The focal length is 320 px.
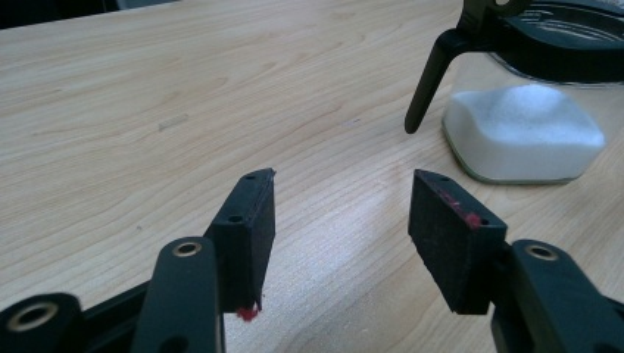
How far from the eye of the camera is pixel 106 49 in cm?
31.2

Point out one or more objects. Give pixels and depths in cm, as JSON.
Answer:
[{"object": "jar", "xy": [521, 133], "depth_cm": 16.6}]

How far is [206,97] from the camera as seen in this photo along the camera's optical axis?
9.88 inches

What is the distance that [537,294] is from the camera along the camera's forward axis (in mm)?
54

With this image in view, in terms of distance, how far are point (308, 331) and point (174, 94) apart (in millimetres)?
210

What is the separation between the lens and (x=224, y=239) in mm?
72

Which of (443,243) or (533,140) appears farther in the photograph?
(533,140)

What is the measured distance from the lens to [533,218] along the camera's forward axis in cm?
17.0

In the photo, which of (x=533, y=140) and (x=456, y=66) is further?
(x=456, y=66)

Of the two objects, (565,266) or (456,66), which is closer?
(565,266)

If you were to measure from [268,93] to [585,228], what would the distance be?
0.22 metres

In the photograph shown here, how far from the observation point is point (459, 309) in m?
0.08

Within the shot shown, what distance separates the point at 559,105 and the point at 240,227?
180 millimetres

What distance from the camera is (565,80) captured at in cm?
13.7

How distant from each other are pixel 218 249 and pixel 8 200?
6.85 inches

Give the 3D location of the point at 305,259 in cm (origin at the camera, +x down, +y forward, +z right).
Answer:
(3.9, 15.0, -0.3)

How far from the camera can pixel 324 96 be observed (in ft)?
0.84

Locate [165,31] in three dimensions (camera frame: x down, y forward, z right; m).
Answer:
(-0.160, 0.349, -0.161)
